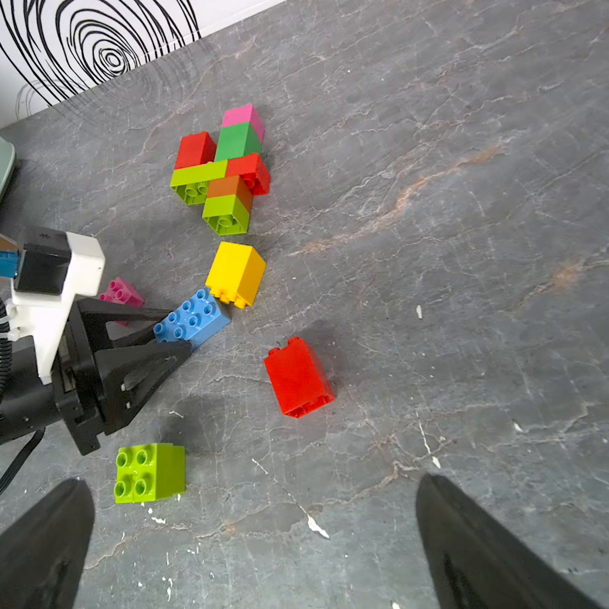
**Question:** closest to fingertips? the lime brick at pixel (150,472) / the pink brick at pixel (122,292)
**Answer:** lime brick

